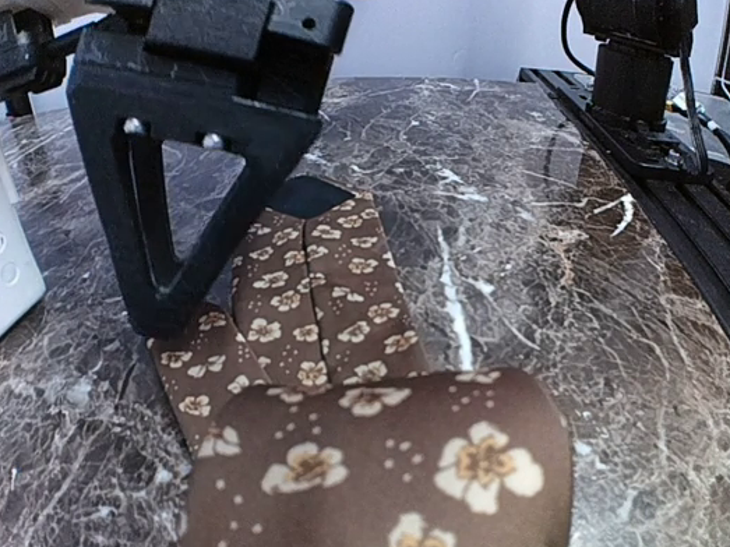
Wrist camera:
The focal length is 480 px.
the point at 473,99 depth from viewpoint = 16 in.
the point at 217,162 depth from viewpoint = 12 in.
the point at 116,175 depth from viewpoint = 4 in.
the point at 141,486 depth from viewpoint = 5 in.
